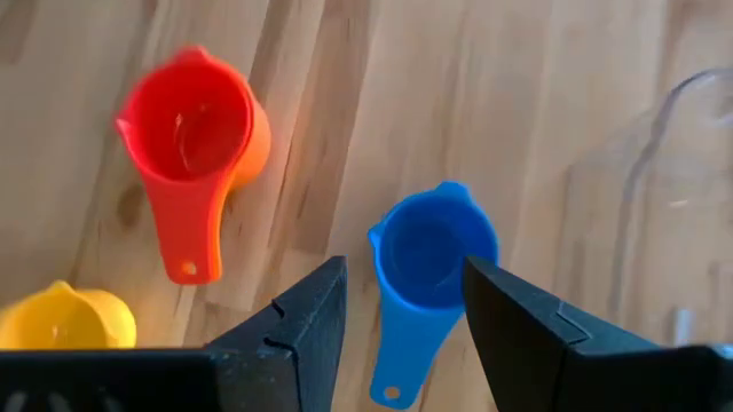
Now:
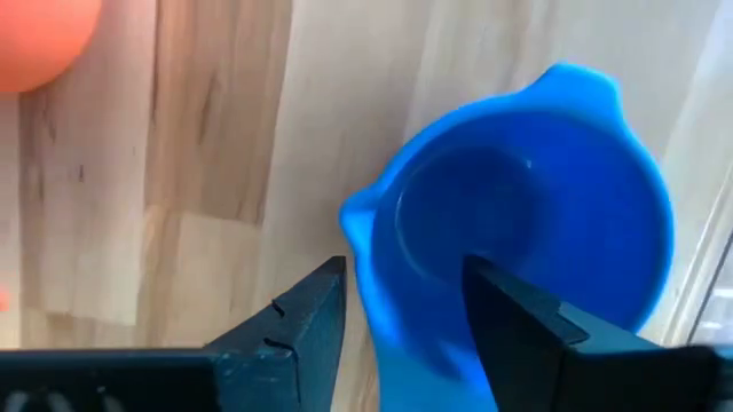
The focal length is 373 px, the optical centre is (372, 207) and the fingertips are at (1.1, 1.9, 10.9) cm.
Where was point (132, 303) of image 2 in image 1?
[251, 299]
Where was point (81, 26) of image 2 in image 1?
[259, 165]
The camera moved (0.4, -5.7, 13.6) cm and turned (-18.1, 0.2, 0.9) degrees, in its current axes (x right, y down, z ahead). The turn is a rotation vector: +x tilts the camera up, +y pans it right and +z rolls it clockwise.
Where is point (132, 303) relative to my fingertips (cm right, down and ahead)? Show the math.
Same point in image 1: (251, 299)
Lens distortion: small
Corrected for the turn = (251, 299) rotated by (18.1, -0.2, -0.9) degrees = (253, 181)
Shift in y = 181 - 303 = -122 px
Pixels from centre = 181 - 207 = -26 px
Depth = (focal length * move down - pixels from centre * move ahead) / shift = (373 * (-5.7) - (-26) * 13.6) / (-122) = (-2126.1 - (-353.6)) / (-122) = -1772.5 / (-122) = 14.5 cm
Right of the camera ≈ -9.5 cm
Down from the camera ≈ 3.8 cm
From the fingertips = (right, down, depth) - fingertips = (-9.5, 3.8, 14.5) - (1.1, 1.9, 10.9) = (-10.6, 1.9, 3.6) cm
Is that point where the fingertips would close? no
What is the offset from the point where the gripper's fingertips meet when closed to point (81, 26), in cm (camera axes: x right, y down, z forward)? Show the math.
Same point in image 1: (259, 165)
Lens distortion: small
Corrected for the turn = (259, 165) rotated by (18.1, -0.2, -0.9) degrees = (245, 39)
Shift in x = 245 - 81 = 164 px
Pixels from centre = 245 - 372 = -127 px
Depth = (focal length * move right - pixels from centre * move ahead) / shift = (373 * 0.4 - (-127) * 13.6) / 164 = (149.2 - (-1727.2)) / 164 = 1876.4 / 164 = 11.4 cm
Right of the camera = (x - centre x) * depth / focal length = (81 - 372) * 11.4 / 373 = -8.9 cm
Down from the camera = (y - centre y) * depth / focal length = (26 - 207) * 11.4 / 373 = -5.5 cm
From the fingertips = (right, down, depth) - fingertips = (-8.9, -5.5, 11.4) - (1.1, 1.9, 10.9) = (-10.0, -7.4, 0.5) cm
Is that point where the fingertips would close? no
